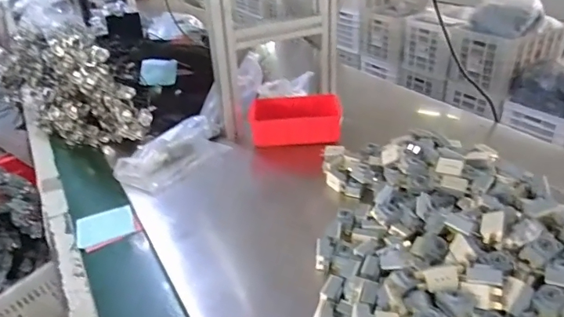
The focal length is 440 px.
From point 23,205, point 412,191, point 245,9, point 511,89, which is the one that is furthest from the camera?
point 511,89

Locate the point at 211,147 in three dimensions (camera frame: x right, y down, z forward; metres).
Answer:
(-0.160, -0.026, 1.002)

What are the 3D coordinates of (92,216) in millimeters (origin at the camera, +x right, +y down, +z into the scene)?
(-351, 106, 813)

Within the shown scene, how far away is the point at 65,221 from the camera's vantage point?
794 millimetres

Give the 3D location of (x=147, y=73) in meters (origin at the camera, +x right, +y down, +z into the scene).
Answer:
(-0.362, -0.229, 1.186)

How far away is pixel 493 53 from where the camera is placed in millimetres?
2493

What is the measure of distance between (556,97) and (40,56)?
2346 millimetres

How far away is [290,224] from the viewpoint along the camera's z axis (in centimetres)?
110.3

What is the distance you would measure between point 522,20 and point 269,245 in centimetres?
212.6

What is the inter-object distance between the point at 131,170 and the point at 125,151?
0.486ft

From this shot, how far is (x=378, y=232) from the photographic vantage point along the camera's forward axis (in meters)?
0.664

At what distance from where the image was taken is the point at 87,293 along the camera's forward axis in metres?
0.636

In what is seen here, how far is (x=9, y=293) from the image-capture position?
1.289 m

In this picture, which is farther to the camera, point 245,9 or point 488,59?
point 488,59

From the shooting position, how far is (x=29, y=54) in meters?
1.138

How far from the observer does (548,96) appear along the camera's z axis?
232.1 cm

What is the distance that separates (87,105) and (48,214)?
0.305m

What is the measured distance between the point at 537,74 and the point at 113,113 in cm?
209.6

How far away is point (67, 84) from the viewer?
1.048m

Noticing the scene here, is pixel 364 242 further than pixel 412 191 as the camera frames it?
No

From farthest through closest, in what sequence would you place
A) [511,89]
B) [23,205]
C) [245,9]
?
[511,89]
[23,205]
[245,9]

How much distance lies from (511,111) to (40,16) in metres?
2.564

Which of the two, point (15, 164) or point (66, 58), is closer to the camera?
point (66, 58)
